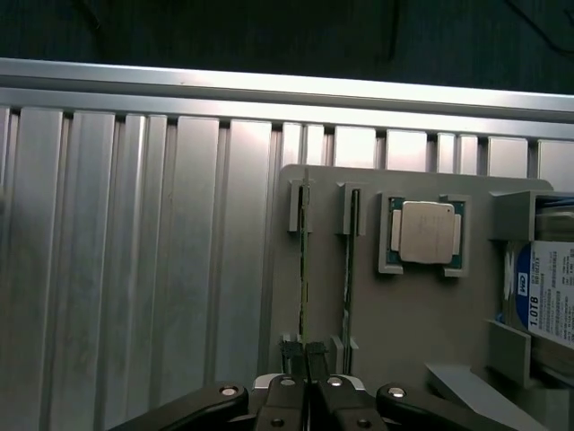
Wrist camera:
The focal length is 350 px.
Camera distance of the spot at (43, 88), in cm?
Estimated at 26.8 centimetres.

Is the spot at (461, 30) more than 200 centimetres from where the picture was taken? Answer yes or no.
no

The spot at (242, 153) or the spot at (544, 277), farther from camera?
Probably the spot at (242, 153).

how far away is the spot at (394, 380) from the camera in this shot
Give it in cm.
Estimated at 25.5 centimetres.

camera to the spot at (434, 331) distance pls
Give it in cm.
25.8 centimetres, roughly.

